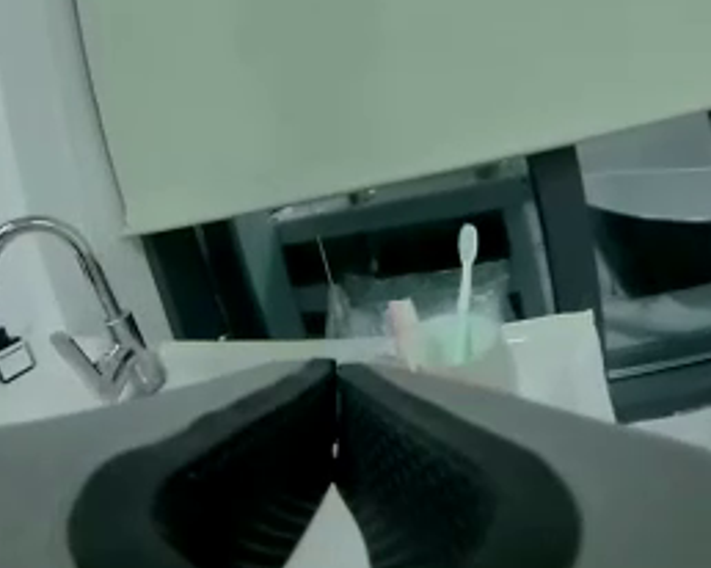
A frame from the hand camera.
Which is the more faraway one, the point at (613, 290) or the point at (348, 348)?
The point at (613, 290).
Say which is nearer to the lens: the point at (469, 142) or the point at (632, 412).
The point at (469, 142).
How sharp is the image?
Somewhat blurry, with a greenish tint.
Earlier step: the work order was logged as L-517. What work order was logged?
The work order logged was L-517.
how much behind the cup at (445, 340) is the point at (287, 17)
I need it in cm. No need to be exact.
Roughly 17 centimetres.
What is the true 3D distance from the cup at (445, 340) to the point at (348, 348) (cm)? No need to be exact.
Roughly 15 centimetres.
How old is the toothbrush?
Can't tell from the photo.
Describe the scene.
A dark two-fingered gripper points toward a white surface where a pale cup holds a toothbrush and a pinkish item. A chrome faucet stands on the left, and a large pale green panel fills the top. Behind the cup are dark frames and some clear plastic.
